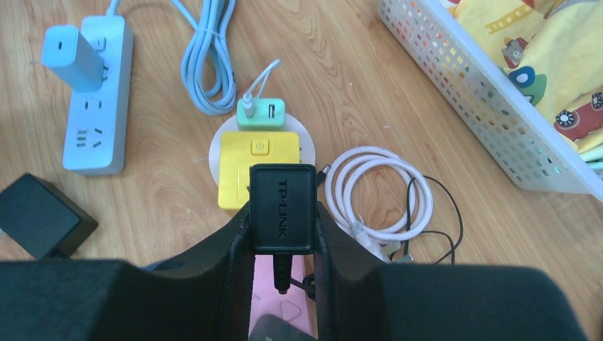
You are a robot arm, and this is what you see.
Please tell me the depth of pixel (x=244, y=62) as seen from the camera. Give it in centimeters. 35.3 centimeters, roughly.
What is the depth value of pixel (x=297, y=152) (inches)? Maybe 9.0 inches.
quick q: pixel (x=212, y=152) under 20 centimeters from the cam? No
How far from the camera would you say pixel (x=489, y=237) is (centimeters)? The camera is 31.1 centimeters from pixel (x=489, y=237).
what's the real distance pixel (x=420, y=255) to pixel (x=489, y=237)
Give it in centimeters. Roughly 7.8 centimeters in a straight line.
